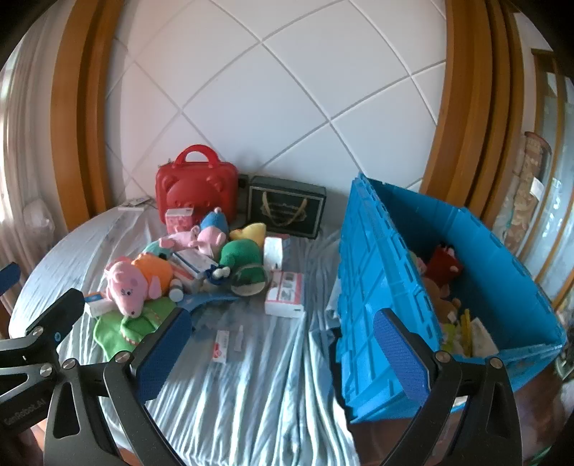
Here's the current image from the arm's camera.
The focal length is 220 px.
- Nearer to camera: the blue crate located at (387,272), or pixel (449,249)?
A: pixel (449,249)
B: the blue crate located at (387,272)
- B
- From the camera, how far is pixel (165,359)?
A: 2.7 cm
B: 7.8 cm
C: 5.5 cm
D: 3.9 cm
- B
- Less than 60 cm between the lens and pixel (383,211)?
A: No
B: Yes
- B
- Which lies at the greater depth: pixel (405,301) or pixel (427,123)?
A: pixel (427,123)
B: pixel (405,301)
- A
